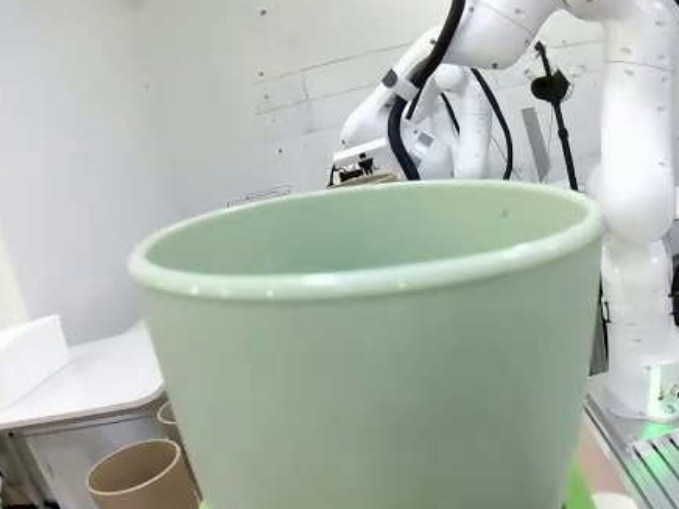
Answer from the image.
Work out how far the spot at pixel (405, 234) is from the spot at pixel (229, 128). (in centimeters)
~357.6 centimeters.
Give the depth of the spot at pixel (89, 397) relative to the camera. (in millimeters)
~1166 millimeters.
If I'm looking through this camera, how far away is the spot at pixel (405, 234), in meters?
~0.129 meters.
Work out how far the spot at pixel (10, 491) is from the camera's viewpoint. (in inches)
~88.0 inches.
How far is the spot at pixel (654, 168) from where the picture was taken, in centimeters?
~64.9 centimeters.
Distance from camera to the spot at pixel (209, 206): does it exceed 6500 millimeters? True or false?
False.
